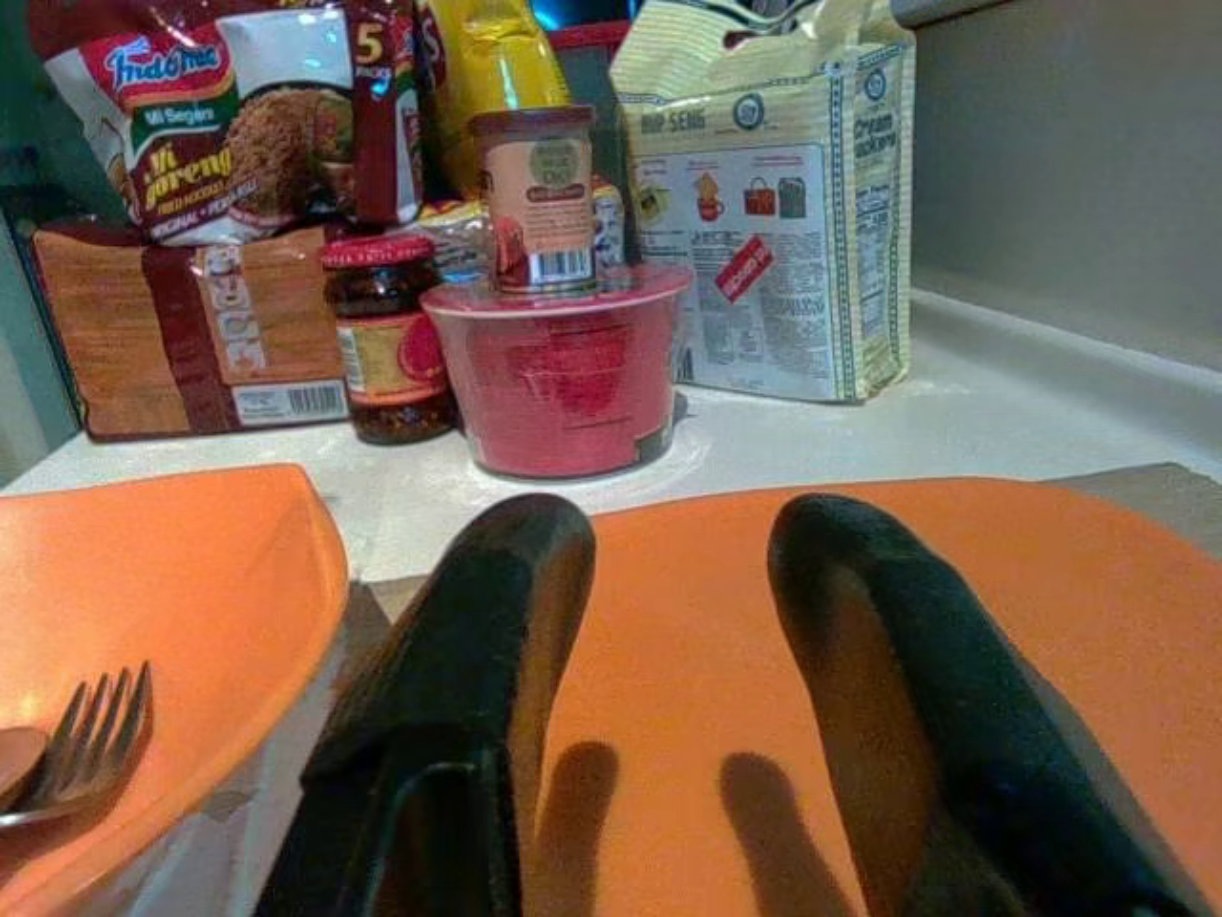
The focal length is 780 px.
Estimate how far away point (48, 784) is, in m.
0.192
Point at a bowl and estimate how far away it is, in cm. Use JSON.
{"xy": [562, 383], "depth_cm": 34.7}
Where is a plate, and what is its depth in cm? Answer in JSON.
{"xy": [690, 803], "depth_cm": 17.4}
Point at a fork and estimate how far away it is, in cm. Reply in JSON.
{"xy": [86, 765], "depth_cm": 19.8}
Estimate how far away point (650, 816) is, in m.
0.170
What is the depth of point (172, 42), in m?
0.400
